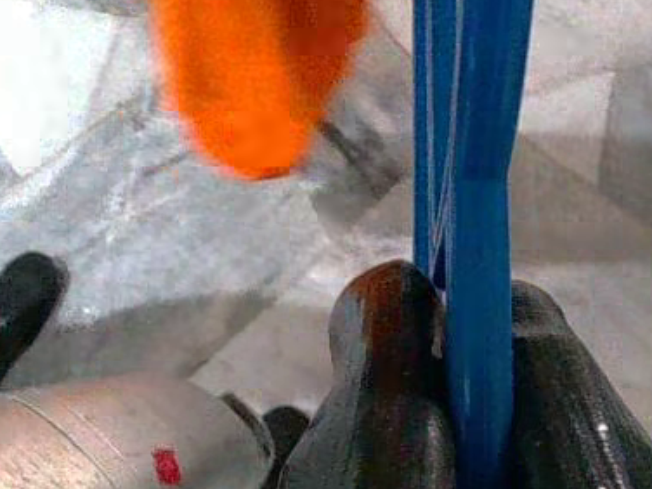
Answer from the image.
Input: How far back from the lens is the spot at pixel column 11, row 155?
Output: approx. 0.85 metres
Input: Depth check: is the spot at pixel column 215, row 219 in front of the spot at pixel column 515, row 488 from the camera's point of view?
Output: no
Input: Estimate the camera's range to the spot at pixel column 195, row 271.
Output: approx. 0.81 metres
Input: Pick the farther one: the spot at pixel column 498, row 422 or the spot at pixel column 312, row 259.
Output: the spot at pixel column 312, row 259
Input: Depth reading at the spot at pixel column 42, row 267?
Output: approx. 0.79 metres
